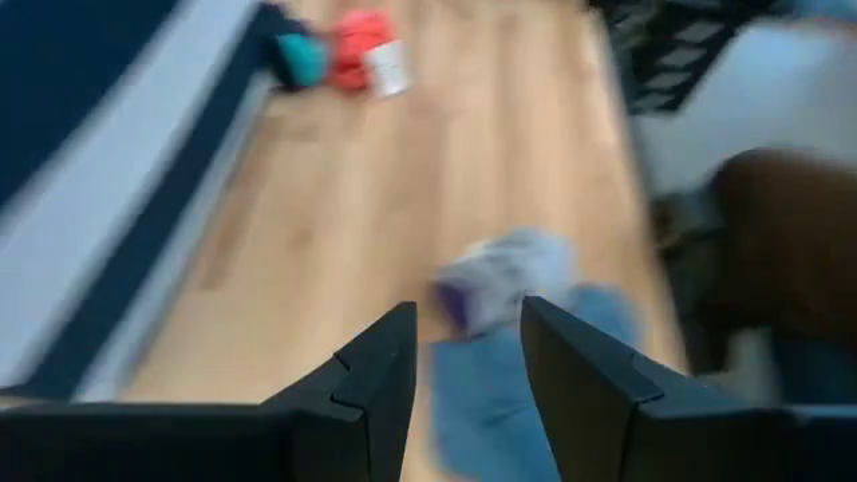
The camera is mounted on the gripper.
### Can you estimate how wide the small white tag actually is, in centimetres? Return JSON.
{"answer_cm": 3.9}

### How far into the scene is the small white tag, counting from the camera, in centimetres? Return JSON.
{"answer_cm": 46.0}

